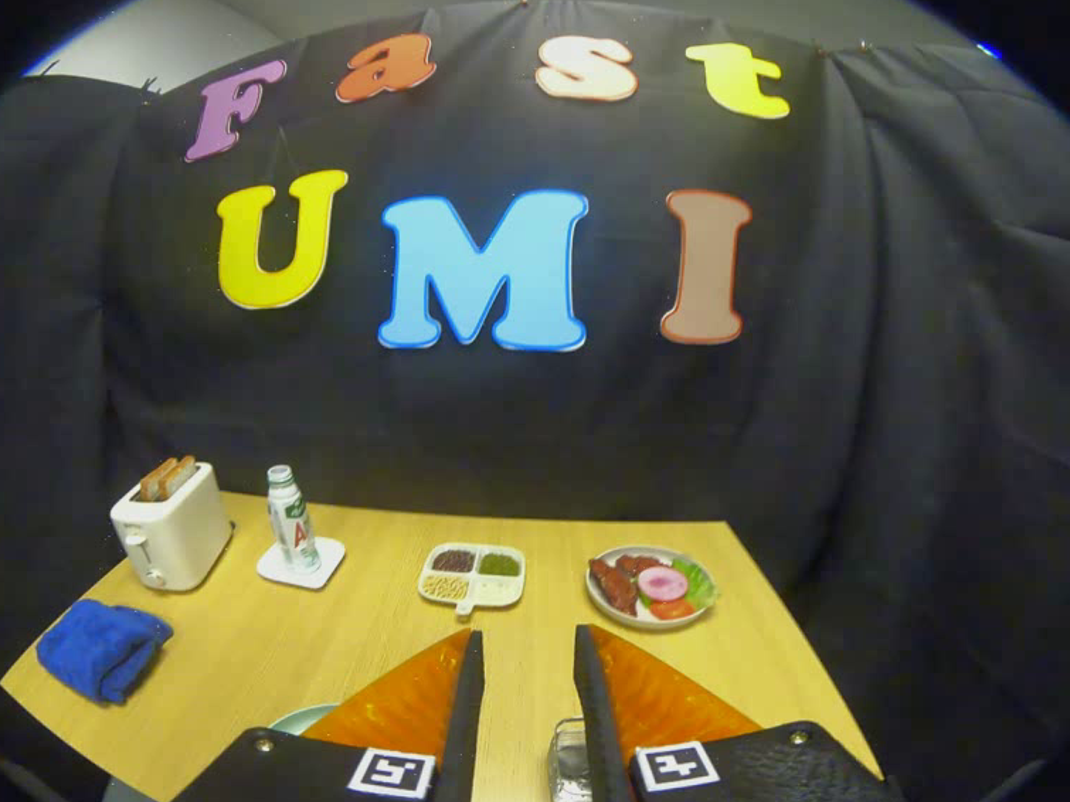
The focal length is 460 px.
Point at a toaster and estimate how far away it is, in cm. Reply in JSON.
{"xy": [179, 529], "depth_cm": 54.2}
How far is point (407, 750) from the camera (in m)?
0.07
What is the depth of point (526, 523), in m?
0.85
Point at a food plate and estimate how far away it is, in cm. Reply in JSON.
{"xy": [645, 621], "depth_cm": 55.5}
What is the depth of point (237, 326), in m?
0.77
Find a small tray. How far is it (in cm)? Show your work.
Location: (468, 588)
Edge pixels: (418, 579), (525, 579)
Size in pixels = 525 - 418 = 107 px
Actual size: about 15.7 cm
Distance from the camera = focal length * actual size / size in pixels = 460 * 15.7 / 107 = 67.5 cm
